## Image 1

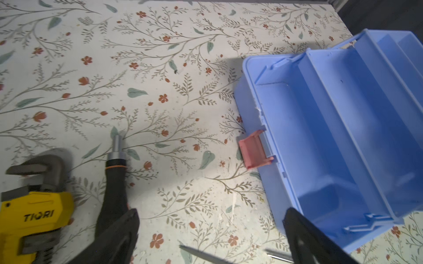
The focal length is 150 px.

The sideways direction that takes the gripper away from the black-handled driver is right.
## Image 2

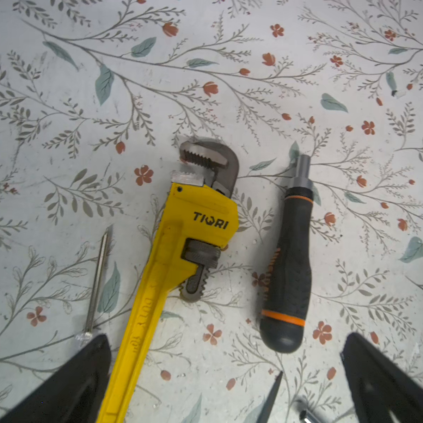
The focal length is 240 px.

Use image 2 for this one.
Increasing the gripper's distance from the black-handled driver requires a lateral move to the left.
